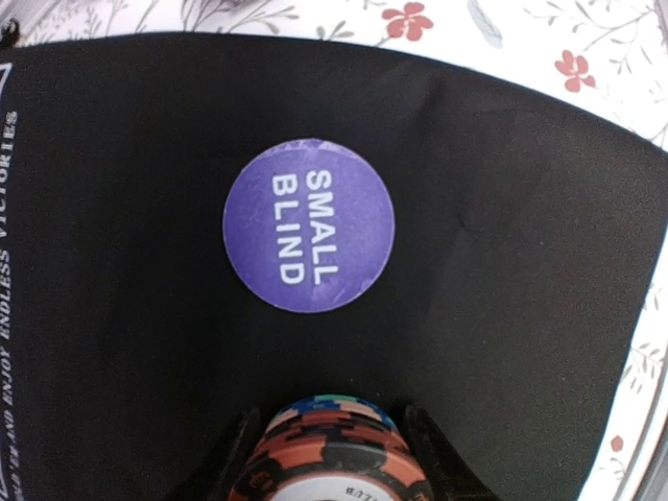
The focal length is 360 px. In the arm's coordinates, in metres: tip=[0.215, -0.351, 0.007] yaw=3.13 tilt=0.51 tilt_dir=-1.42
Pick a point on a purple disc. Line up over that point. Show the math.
Purple disc: pixel (309, 214)
Spot straight below the gripper: (332, 425)
Offset right in the image: about -0.006 m
Offset up in the image: about 0.060 m
Image right, in the arm's axes = (cos(yaw), sin(yaw)) = (cos(3.13), sin(3.13)) = (-1.000, 0.012)
Image up, in the arm's axes = (-sin(yaw), cos(yaw)) = (-0.012, -1.000)
Move = offset right * image right + offset up * image up = -0.006 * (-1.000, 0.012) + 0.060 * (-0.012, -1.000) = (0.005, -0.060) m
New position = tip + move = (0.215, -0.351) + (0.005, -0.060) = (0.220, -0.411) m
Distance to move = sqrt(0.005^2 + (-0.060)^2) = 0.060 m
Lined up before the move (within 0.02 m)? 0.060 >= 0.02, so no
